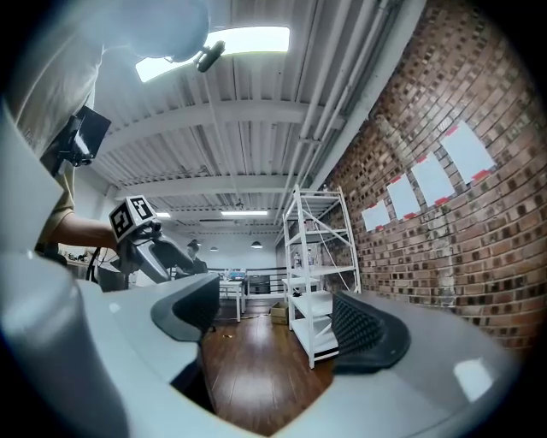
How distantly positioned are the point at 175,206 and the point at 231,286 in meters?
3.560

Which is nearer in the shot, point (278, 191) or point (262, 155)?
point (262, 155)

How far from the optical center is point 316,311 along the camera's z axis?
1085mm

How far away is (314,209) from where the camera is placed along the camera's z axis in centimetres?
183.3

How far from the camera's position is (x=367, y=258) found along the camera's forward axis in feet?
3.524

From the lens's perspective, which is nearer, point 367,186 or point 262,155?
point 367,186

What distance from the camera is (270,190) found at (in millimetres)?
2743

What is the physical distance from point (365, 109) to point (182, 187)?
3411 millimetres

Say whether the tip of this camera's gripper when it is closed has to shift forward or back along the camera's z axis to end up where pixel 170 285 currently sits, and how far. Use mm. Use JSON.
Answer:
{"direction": "back", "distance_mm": 56}

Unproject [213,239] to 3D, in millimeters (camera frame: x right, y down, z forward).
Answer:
(-2672, 1117, 5313)

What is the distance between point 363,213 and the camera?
3.821 ft

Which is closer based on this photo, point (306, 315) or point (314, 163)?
point (306, 315)

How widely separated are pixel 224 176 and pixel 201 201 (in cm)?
165.9

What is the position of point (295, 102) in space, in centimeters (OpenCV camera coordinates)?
(26.8, -141.9, 133.9)

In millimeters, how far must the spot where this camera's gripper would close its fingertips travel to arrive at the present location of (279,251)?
5382

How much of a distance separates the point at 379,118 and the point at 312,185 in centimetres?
176.8

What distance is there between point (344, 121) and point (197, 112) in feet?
5.851

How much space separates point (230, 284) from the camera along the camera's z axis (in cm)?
214.4

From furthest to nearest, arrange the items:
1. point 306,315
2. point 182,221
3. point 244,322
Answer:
point 182,221
point 244,322
point 306,315

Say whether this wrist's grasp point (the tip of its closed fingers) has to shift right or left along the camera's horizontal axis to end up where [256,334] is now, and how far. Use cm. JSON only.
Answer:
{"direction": "left", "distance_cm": 26.1}

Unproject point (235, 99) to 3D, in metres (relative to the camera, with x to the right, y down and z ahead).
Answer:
(-0.491, -1.447, 1.293)

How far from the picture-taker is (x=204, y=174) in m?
2.575

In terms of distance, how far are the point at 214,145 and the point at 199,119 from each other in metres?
0.739

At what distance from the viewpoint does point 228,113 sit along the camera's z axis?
1200 millimetres

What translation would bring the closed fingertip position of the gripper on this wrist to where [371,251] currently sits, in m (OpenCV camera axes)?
(0.930, 0.311, 0.930)

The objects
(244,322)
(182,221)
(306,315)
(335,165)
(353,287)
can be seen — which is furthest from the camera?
(182,221)

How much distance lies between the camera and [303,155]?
2282mm
